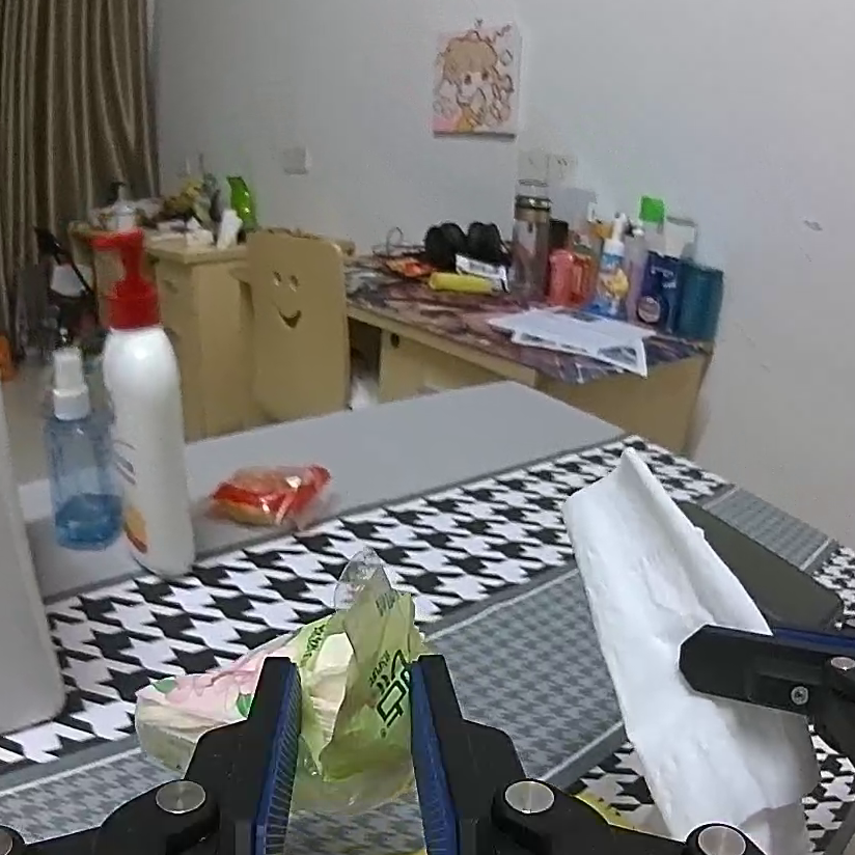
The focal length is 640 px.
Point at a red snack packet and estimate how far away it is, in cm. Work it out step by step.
Pixel: (270, 496)
Endpoints: (210, 504), (323, 494)
Size in the image = sqrt((323 - 210)^2 + (504 - 494)^2) = 113 px
Real size: about 7.7 cm
Distance = focal length * real size / size in the image = 640 * 7.7 / 113 = 43.6 cm
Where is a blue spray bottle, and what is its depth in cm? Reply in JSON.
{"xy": [83, 463], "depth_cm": 37.2}
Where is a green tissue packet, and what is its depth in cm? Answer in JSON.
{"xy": [348, 701], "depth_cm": 10.8}
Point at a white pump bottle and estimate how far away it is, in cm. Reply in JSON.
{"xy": [145, 432], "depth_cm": 32.7}
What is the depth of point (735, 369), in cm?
106.5
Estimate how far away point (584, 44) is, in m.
1.07
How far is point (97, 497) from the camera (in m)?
0.38
